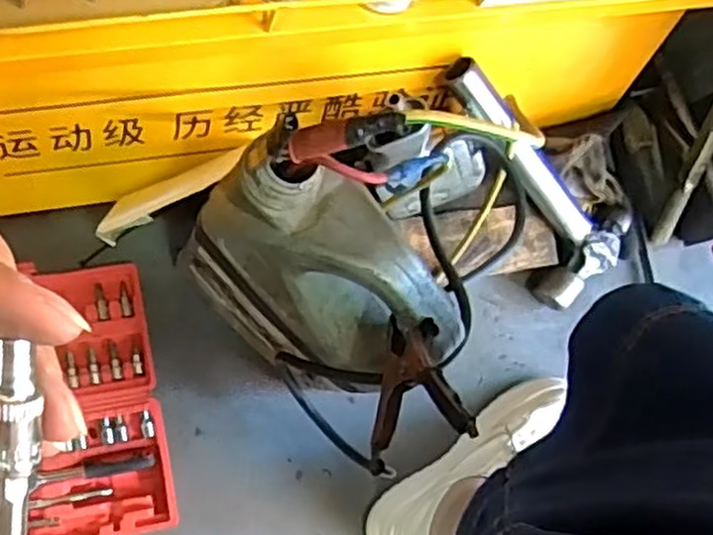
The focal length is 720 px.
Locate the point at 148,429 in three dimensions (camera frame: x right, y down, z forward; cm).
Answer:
(-20.0, 15.5, 66.0)

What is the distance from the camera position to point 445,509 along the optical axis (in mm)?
664

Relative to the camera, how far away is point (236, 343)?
72.1cm

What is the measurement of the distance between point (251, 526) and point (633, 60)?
58.5 centimetres

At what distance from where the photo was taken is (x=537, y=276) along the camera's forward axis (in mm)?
826

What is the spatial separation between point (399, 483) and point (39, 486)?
0.360m

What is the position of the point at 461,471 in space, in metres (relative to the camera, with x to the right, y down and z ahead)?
(0.096, 0.195, 0.694)

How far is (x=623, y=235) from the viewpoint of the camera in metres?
0.830

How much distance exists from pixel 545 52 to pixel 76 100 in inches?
16.53

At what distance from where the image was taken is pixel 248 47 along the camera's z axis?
578 millimetres

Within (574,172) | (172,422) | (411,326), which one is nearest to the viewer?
(411,326)

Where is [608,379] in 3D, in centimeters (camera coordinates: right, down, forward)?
(15.8, 7.5, 49.5)

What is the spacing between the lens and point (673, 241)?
2.933 ft

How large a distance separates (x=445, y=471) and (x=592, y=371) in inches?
10.20

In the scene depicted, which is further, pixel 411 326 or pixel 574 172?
pixel 574 172

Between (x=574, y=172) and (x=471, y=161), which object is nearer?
(x=471, y=161)

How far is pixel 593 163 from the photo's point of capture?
80.0 cm

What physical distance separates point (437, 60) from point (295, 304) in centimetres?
28.0

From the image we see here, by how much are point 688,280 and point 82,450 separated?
2.278 feet

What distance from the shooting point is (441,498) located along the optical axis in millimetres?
669

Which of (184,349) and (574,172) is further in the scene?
(574,172)

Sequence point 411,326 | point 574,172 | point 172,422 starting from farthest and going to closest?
1. point 574,172
2. point 172,422
3. point 411,326

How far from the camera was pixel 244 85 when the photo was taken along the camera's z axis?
2.070 ft
